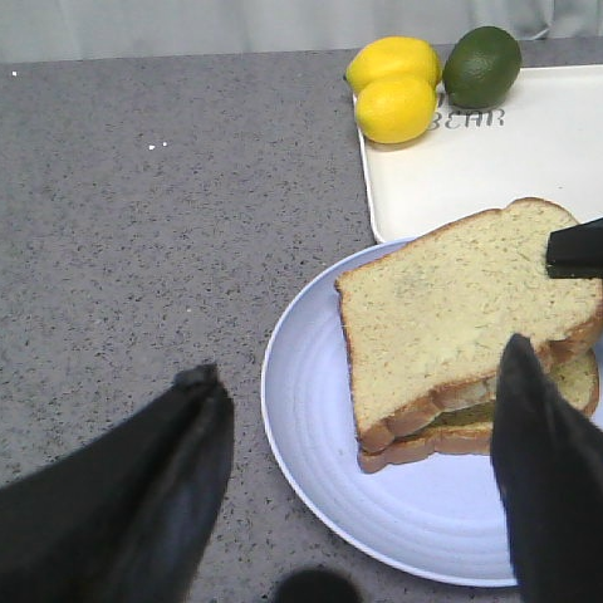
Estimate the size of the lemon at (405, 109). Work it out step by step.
Physical size ≈ 6.8 cm
Edges: (354, 109), (434, 109)
Size in pixels = 434 - 354 = 80 px
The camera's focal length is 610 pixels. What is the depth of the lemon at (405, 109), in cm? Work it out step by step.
Distance = focal length * physical size / size in pixels = 610 * 6.8 / 80 = 51.9 cm
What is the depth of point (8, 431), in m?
0.350
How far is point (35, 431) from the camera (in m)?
0.350
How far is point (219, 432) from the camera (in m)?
0.104
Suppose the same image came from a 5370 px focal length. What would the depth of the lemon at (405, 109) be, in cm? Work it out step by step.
Distance = focal length * physical size / size in pixels = 5370 * 6.8 / 80 = 456.4 cm
